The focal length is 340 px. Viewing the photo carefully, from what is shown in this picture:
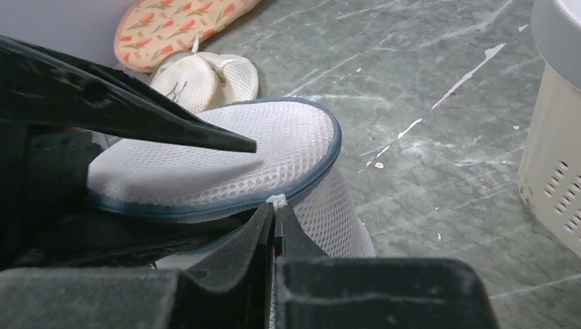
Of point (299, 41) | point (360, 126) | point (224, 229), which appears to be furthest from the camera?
point (299, 41)

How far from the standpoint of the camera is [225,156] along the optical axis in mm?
178

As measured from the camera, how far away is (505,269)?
252 mm

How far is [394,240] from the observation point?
29.3 cm

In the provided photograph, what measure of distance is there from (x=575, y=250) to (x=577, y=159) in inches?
4.02

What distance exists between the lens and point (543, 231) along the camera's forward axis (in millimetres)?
254

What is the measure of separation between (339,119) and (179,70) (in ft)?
0.824

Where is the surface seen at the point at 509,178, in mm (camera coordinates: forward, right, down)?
(280, 182, 11)

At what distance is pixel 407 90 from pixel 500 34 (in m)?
0.107

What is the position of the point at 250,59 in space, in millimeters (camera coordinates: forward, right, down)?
(482, -56, -148)

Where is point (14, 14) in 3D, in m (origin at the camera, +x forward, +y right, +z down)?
(0.533, -0.435, -0.236)

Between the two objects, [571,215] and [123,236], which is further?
[571,215]

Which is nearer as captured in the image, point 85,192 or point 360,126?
point 85,192

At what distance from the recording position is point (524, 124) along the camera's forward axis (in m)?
0.295

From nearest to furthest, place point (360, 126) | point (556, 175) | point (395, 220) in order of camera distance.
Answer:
point (556, 175) → point (395, 220) → point (360, 126)

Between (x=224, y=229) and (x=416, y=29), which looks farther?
(x=416, y=29)

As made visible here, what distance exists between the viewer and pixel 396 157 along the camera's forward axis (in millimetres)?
327

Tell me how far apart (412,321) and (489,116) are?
33.5 cm

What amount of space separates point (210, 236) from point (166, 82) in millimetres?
399

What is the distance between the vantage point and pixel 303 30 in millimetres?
467

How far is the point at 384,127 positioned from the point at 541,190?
0.157 meters

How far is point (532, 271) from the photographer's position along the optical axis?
0.802ft

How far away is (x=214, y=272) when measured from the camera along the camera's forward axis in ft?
0.246
